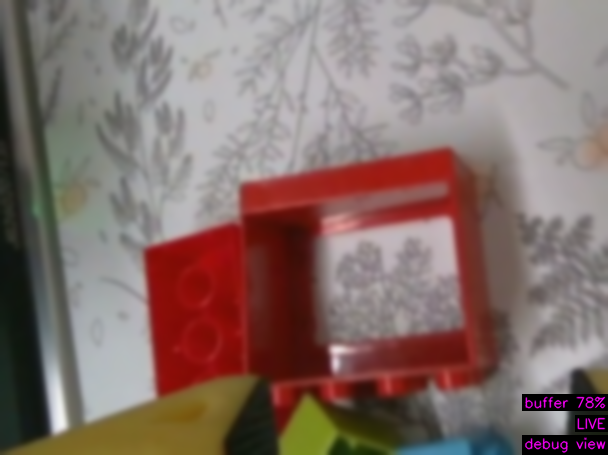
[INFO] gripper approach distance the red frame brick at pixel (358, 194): 4 in.
